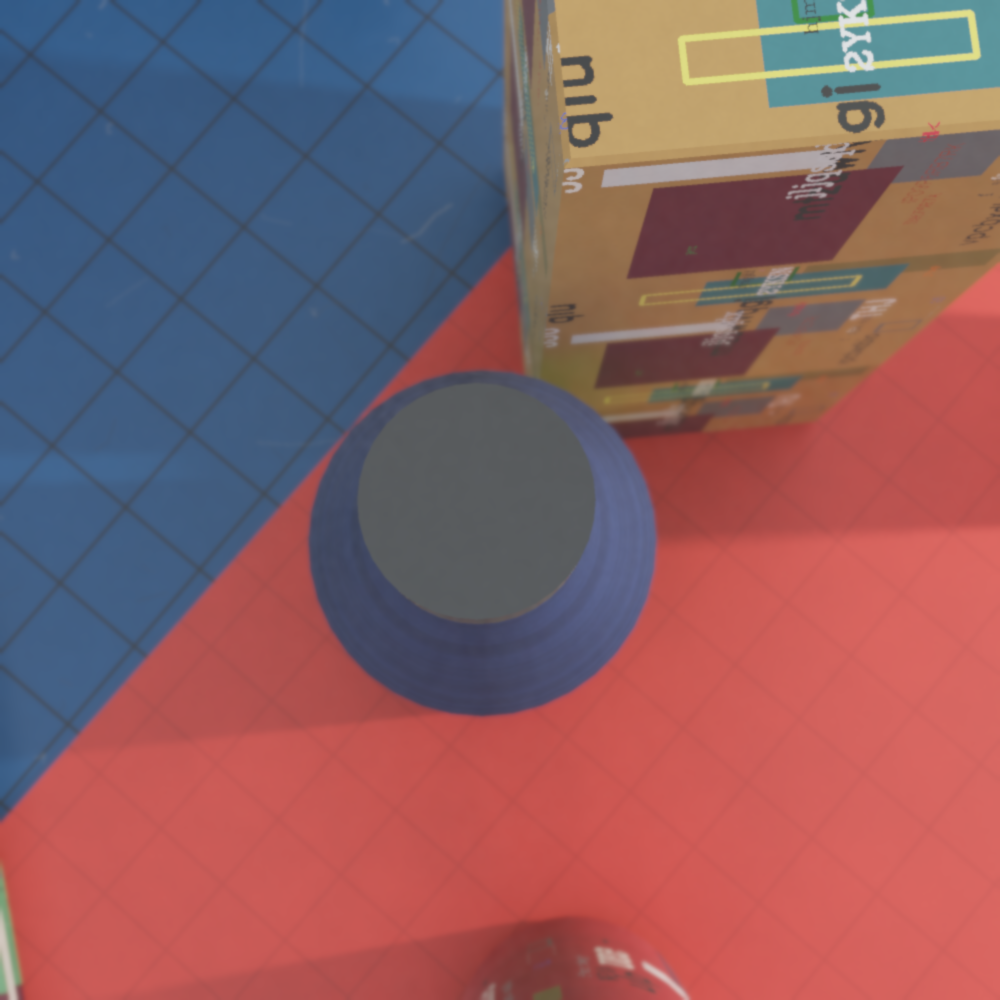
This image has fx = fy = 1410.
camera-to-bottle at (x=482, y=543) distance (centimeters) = 18
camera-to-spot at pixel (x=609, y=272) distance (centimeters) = 20
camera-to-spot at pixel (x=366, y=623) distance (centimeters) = 21
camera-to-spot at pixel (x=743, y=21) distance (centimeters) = 16
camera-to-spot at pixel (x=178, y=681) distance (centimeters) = 33
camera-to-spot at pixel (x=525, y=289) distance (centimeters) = 29
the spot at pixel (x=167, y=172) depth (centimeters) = 35
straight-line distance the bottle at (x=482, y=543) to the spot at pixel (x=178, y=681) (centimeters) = 18
